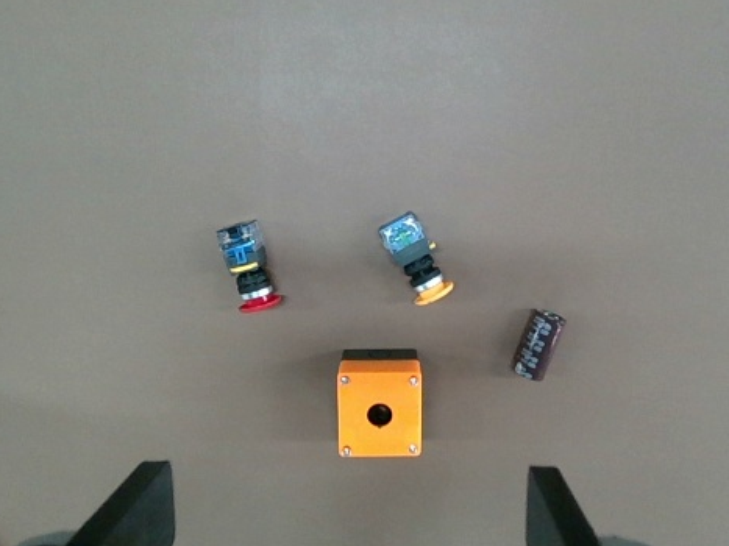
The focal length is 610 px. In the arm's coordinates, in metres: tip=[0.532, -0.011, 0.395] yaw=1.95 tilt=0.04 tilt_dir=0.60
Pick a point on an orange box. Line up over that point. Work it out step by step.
Orange box: pixel (380, 382)
Going straight down, the gripper lands at: (375, 257)
Gap right in the image ≈ 0.003 m
Gap up in the image ≈ -0.100 m
Image right, in the arm's axes = (cos(yaw), sin(yaw)) = (cos(1.95), sin(1.95)) = (-0.370, 0.929)
Image up, in the arm's axes = (-sin(yaw), cos(yaw)) = (-0.929, -0.370)
Move = gap right · image right + gap up · image up = 0.003 · (-0.370, 0.929) + (-0.100) · (-0.929, -0.370) = (0.092, 0.040) m
New position = tip + move = (0.532, -0.011) + (0.092, 0.040) = (0.624, 0.029) m
Length of the move = √(0.092² + 0.040²) = 0.100 m
Lined up to begin with (within 0.02 m)? 0.100 ≥ 0.02, so no
